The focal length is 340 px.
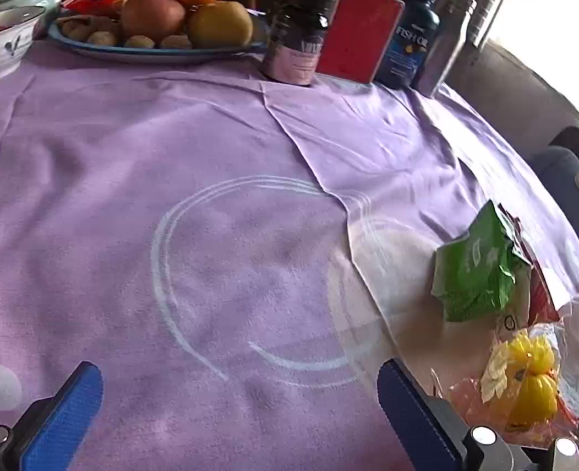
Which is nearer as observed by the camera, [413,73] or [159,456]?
[159,456]

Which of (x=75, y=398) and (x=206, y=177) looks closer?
(x=75, y=398)

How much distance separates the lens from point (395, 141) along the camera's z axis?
345 millimetres

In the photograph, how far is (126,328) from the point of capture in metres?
0.130

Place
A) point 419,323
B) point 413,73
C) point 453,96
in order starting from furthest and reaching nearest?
1. point 453,96
2. point 413,73
3. point 419,323

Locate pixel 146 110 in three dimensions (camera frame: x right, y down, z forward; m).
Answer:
(-0.109, -0.102, 0.240)

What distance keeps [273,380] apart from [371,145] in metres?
0.247

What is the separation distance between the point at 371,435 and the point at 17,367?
16.1 centimetres

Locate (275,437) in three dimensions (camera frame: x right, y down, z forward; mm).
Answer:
(-4, 83, 123)

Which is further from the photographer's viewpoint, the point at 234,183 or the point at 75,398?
the point at 234,183

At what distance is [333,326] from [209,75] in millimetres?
271

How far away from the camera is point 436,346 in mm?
184

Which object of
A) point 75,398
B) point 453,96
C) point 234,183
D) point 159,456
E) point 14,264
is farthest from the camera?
point 453,96

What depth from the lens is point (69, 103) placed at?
8.82 inches

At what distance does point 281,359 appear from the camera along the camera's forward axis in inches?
5.81

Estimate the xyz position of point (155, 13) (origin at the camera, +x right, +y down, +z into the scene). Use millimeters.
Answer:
(-136, -254, 299)

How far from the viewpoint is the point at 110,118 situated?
0.223 metres

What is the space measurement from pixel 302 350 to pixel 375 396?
4.4cm

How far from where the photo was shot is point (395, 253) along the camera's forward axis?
22.3cm

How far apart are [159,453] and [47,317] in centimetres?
7.7

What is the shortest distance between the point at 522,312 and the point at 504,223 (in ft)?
0.193

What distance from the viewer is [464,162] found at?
1.209ft

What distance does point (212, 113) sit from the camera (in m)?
0.263
